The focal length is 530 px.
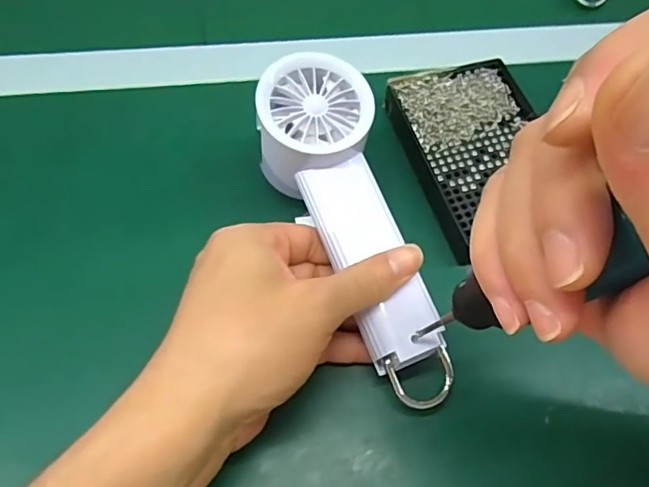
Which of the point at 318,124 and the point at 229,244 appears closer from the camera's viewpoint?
the point at 229,244

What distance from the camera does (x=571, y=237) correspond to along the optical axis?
120mm

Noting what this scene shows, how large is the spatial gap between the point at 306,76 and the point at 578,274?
8.37 inches

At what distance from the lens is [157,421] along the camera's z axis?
19.7 centimetres

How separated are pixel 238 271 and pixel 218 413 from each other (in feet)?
0.19

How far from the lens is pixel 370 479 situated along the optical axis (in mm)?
266

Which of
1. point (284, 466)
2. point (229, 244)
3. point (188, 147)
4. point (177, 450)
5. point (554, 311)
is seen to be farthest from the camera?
point (188, 147)

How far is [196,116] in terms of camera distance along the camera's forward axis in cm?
41.5

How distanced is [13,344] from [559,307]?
341mm

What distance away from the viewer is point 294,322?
216 millimetres

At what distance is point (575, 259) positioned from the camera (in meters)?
0.12

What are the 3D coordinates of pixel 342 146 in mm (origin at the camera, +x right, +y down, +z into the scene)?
(10, -52, 282)

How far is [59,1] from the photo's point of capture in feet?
2.99

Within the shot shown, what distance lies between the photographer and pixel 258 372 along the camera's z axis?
211 millimetres

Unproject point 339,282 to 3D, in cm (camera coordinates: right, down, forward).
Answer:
(0.7, 1.7, 23.4)

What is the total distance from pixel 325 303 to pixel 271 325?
0.99 inches

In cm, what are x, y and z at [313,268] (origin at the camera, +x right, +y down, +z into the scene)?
(-0.6, 1.4, 29.6)

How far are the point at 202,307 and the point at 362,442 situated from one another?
0.12 m

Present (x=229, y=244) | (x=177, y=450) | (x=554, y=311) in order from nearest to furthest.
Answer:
1. (x=554, y=311)
2. (x=177, y=450)
3. (x=229, y=244)

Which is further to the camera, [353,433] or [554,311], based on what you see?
[353,433]

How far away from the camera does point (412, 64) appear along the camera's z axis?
38.5 cm

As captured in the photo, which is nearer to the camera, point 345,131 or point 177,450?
point 177,450

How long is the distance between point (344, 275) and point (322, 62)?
4.89 inches
